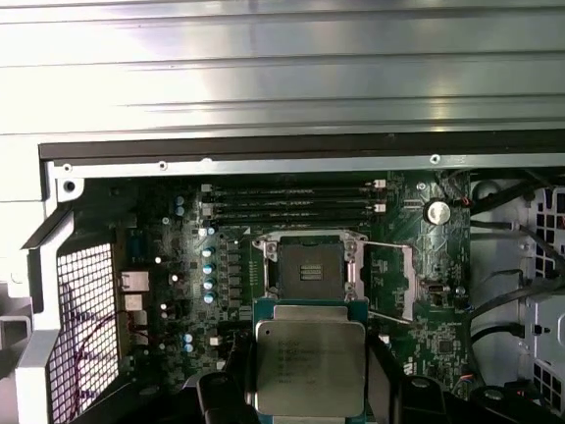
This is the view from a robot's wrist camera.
Camera-wise, the point at 141,347 or the cpu at 307,367, which is closer? Return JSON. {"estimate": "cpu at 307,367"}
Please verify whether the lens is less than 14 inches from the point at 79,358. Return JSON. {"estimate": true}
Give me the depth of the point at 352,43. (Unit: inches) Return JSON. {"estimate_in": 14.0}
ok so the point at 3,321 and the point at 424,397, which one is further away from the camera in this shot
Return JSON. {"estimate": "point at 3,321"}
